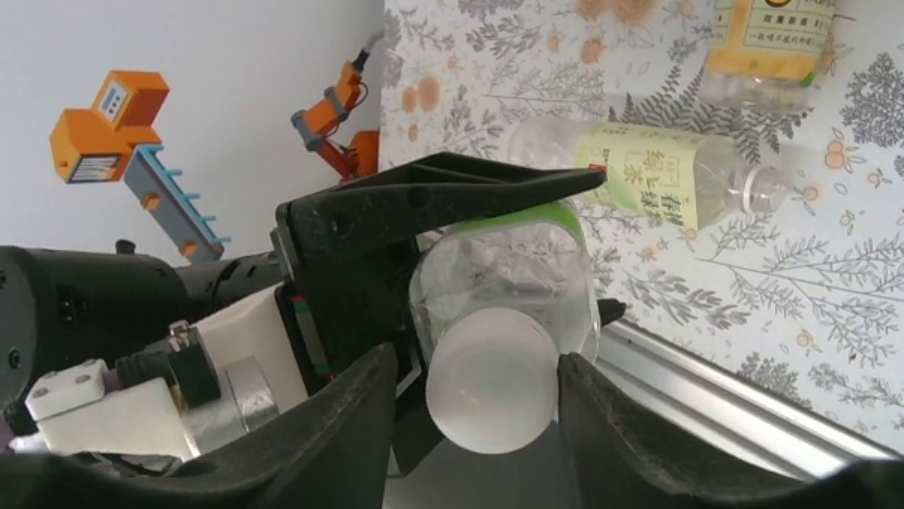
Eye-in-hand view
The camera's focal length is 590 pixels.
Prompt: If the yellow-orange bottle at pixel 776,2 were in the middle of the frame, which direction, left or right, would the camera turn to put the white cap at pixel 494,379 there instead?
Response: left

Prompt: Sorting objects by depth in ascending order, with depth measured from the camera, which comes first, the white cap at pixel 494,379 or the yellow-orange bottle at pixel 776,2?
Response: the white cap

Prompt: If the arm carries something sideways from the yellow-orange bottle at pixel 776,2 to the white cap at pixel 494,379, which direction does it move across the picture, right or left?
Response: left

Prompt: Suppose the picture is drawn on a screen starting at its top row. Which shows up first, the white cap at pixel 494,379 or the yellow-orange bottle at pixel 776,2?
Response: the yellow-orange bottle

